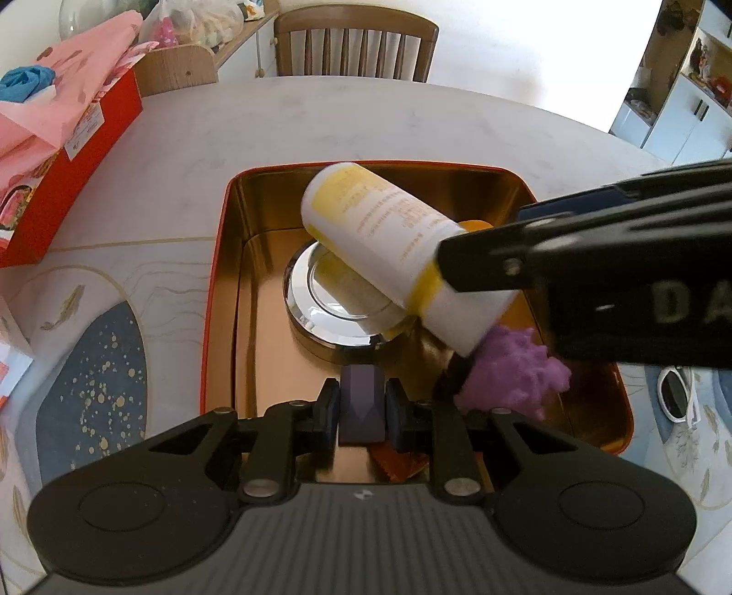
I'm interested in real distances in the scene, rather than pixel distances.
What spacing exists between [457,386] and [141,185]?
0.315 meters

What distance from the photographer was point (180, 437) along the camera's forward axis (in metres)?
0.075

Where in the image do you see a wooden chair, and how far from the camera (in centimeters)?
[357, 18], 69.6 centimeters

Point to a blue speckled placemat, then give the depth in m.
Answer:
(91, 389), 0.161 m

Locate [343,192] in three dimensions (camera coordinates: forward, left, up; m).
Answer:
(0.150, 0.008, 0.051)

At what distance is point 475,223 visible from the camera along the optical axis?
0.585 ft

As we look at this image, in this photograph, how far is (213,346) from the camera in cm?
13.1

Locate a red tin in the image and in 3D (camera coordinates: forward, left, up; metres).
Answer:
(219, 293), at (0.145, 0.064, 0.005)

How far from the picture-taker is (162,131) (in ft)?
1.026

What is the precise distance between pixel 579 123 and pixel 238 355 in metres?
0.581

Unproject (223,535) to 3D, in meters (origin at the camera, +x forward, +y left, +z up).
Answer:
(0.045, 0.023, -0.039)

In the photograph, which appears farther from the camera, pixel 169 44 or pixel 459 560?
pixel 169 44

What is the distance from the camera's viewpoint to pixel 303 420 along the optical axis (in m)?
0.098

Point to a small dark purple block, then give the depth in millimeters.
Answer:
(361, 389), 131 millimeters

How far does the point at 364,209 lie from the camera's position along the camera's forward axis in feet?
0.472

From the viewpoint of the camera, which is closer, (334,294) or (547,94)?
(334,294)

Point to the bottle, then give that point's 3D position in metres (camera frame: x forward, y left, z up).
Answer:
(379,234), at (0.140, -0.008, 0.030)

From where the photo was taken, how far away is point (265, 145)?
295mm

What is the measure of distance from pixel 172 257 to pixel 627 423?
292mm

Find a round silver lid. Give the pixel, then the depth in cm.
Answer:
[329, 316], 16.9 cm

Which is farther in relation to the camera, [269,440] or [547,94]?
[547,94]

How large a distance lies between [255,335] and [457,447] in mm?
144

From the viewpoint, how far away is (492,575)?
0.037 metres
